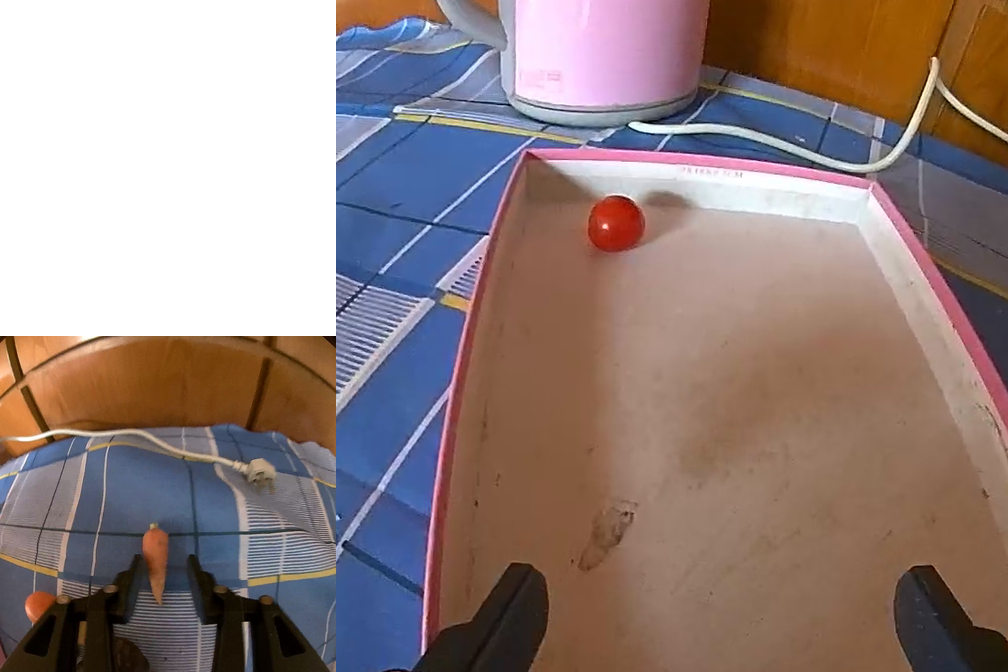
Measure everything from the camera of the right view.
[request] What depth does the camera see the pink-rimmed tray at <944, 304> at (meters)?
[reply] 0.226 m
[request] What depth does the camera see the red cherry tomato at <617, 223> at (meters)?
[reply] 0.230 m
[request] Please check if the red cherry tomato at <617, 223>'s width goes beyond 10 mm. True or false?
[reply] True
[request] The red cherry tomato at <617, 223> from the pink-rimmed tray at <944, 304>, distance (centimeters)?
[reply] 14.6 cm
